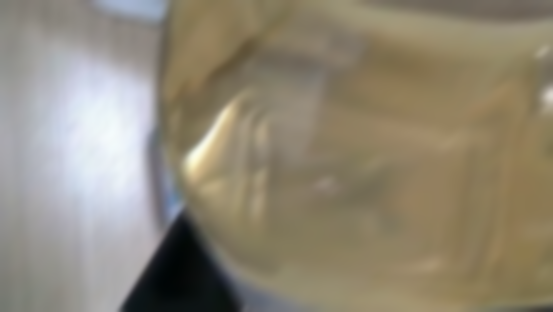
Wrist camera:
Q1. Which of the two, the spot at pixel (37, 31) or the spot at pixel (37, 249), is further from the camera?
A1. the spot at pixel (37, 31)

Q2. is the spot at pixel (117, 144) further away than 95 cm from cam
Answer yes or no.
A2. no

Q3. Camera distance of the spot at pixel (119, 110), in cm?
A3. 41.0 cm

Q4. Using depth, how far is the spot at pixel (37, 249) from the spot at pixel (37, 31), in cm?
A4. 17.5 cm

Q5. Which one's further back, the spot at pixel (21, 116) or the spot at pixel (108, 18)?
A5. the spot at pixel (108, 18)

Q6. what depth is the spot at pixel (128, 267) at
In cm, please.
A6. 36.3 cm

